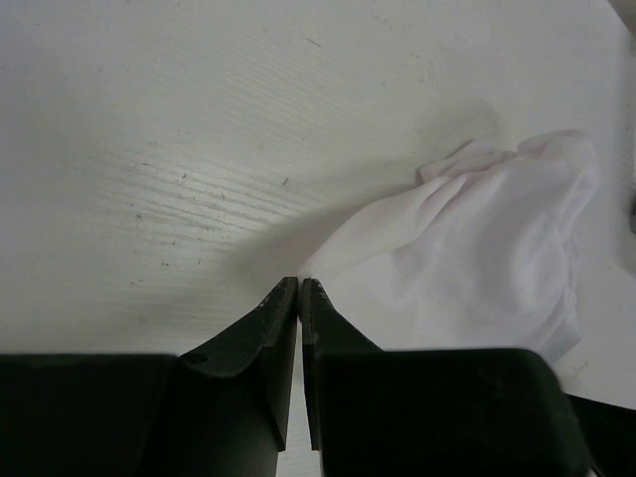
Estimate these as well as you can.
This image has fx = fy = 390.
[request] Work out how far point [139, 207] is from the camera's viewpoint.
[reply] ~6.7 inches.
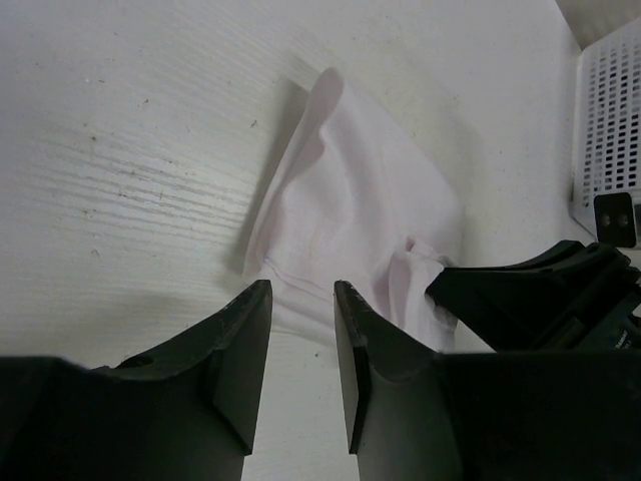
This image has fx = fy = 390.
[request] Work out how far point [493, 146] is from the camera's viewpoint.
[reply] ~15.7 inches.
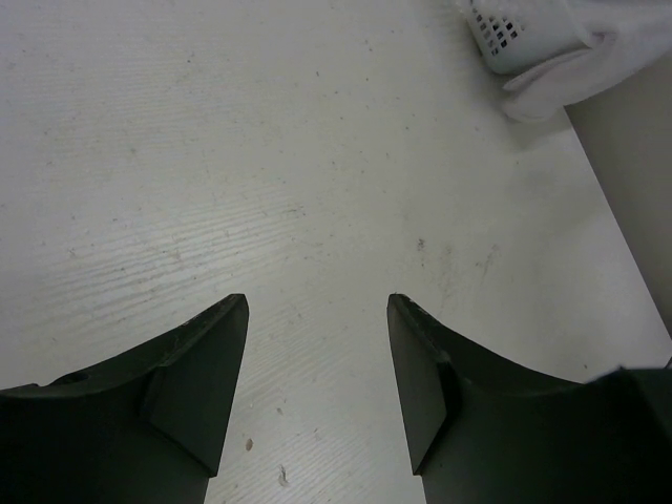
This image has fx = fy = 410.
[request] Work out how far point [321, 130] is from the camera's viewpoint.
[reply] ~12.2 inches.
